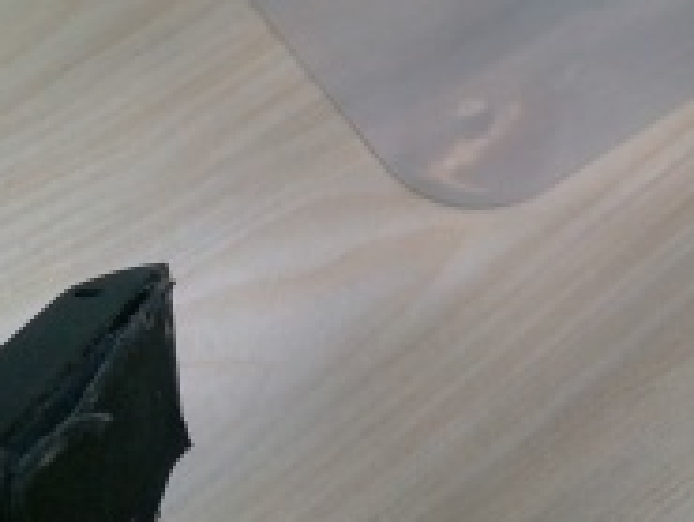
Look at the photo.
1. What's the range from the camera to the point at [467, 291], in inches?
7.7 inches
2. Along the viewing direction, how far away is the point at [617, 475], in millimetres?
172 millimetres
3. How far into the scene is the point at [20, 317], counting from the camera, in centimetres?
20.1 centimetres
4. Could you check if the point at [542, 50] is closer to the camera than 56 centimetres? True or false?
true
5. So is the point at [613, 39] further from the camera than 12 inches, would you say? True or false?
false
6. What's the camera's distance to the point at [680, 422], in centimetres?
17.6 centimetres
